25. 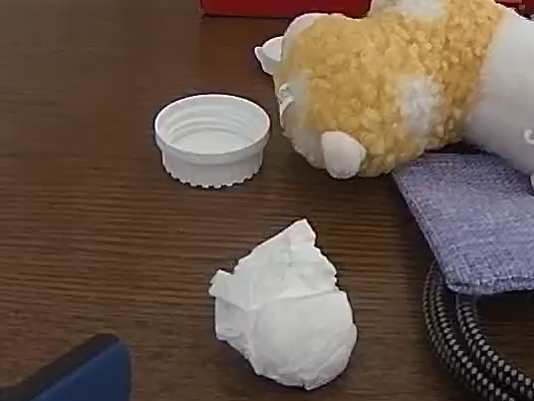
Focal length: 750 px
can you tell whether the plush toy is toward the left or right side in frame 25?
right
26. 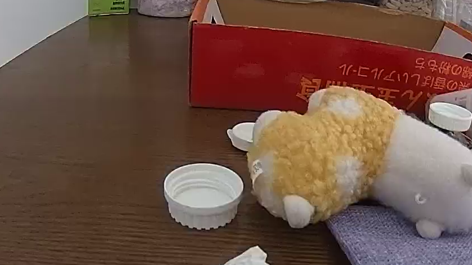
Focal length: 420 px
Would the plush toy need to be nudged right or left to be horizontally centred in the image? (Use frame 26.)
left
